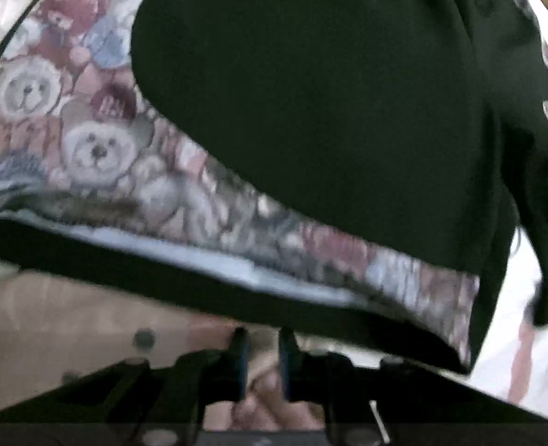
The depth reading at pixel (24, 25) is 13 cm.
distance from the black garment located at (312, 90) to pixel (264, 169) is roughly 5 cm
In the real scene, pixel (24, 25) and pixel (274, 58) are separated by 14 cm, point to point.
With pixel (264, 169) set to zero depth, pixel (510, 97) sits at 10 cm.
